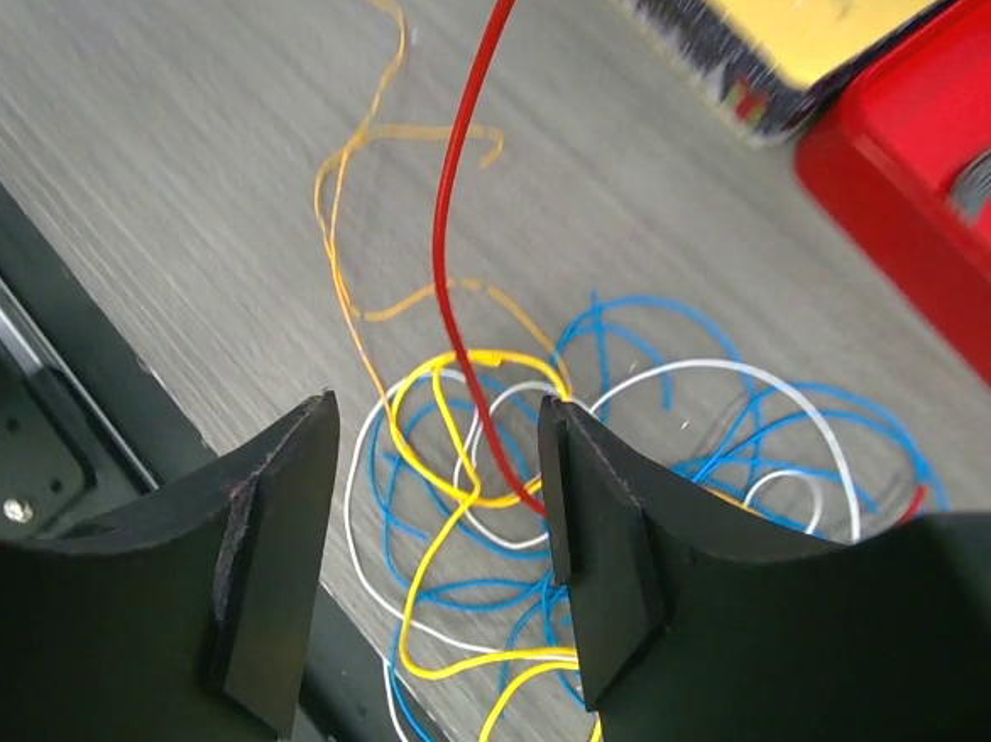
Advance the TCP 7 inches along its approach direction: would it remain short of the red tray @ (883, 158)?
No.
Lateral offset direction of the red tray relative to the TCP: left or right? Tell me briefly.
Hmm, right.
